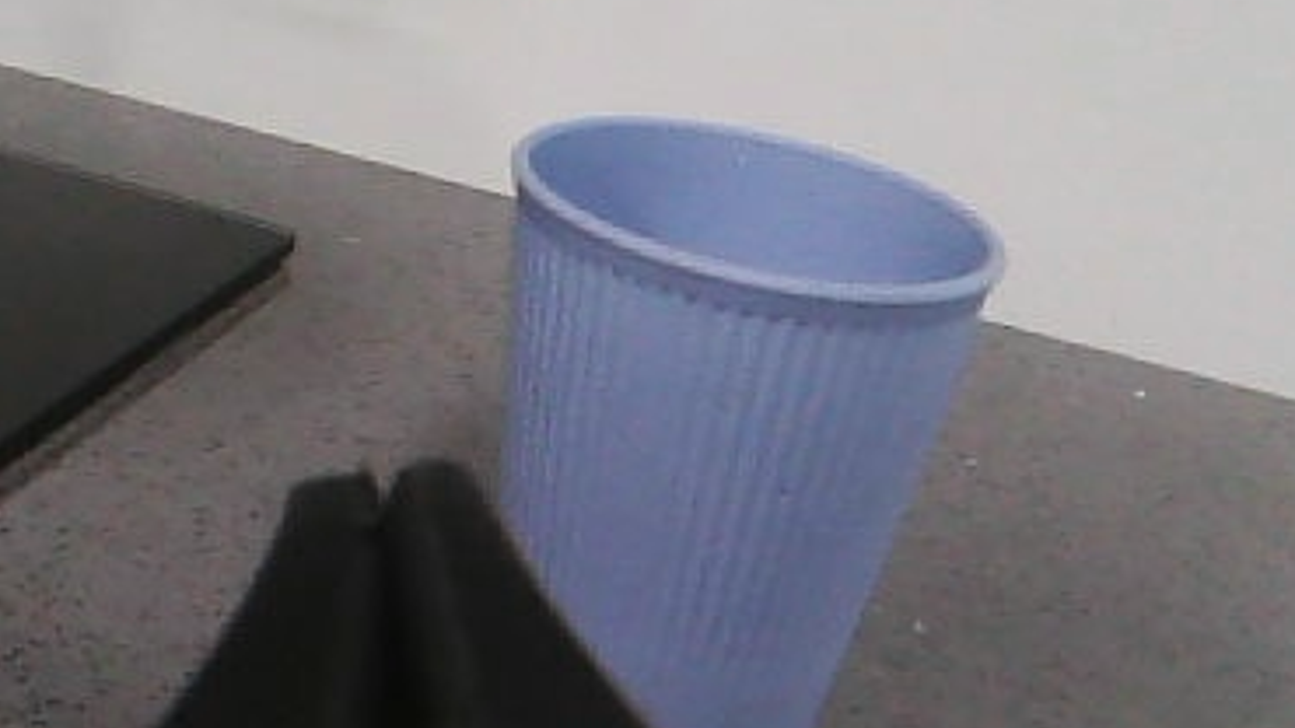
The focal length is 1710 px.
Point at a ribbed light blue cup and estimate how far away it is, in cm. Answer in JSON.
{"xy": [743, 306], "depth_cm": 25.6}
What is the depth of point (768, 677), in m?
0.281
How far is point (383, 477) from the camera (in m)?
0.404
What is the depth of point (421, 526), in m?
0.099
